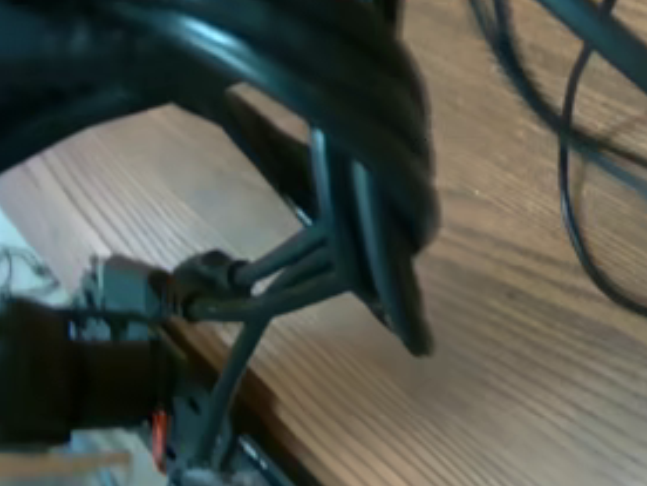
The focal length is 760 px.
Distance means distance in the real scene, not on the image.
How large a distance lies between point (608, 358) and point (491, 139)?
14.3 centimetres

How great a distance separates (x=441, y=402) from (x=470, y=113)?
0.168 m

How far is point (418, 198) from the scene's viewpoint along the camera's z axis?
0.308ft

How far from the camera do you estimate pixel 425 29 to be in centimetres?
47.6

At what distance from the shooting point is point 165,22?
9.2 centimetres

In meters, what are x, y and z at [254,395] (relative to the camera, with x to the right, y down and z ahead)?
(-0.045, 0.105, 0.544)

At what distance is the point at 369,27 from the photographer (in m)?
0.089

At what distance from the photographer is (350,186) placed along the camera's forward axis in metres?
0.094

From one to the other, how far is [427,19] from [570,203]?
0.165m

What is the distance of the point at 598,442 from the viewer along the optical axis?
13.90 inches

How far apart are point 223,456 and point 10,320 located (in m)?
0.153

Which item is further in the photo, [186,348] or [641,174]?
[186,348]

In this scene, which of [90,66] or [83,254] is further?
[83,254]

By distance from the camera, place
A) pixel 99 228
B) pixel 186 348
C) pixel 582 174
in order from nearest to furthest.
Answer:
pixel 582 174
pixel 186 348
pixel 99 228

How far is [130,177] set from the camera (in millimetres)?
706

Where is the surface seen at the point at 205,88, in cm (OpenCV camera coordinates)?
(-1.5, -2.0, 10.5)

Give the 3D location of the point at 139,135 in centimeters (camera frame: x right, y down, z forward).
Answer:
(-15.5, -9.4, 70.5)

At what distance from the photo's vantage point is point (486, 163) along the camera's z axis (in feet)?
1.399

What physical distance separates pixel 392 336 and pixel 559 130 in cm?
15.8

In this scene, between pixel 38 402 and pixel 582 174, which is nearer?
pixel 582 174

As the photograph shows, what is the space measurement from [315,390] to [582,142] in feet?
0.772

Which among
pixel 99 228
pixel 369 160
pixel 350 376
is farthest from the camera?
pixel 99 228

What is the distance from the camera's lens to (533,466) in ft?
1.239
